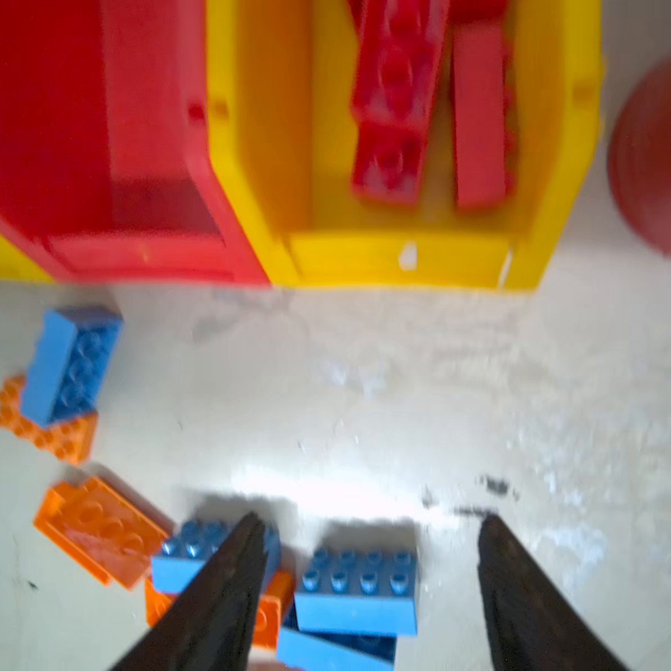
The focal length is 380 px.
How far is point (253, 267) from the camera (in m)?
0.17
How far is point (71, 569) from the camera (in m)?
0.27
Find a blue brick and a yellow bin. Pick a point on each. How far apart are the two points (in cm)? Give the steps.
Blue brick: pixel (73, 350), depth ≈ 21.4 cm
Yellow bin: pixel (282, 47), depth ≈ 15.5 cm
Difference across the image ≈ 17.8 cm
Depth difference = 21.4 - 15.5 = 5.9 cm
Straight-line distance = sqrt(difference across the image^2 + depth difference^2) = sqrt(17.8^2 + 5.9^2) = 18.8 cm
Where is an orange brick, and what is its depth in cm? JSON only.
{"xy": [88, 520], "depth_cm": 23.3}
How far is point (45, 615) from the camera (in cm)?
27.5
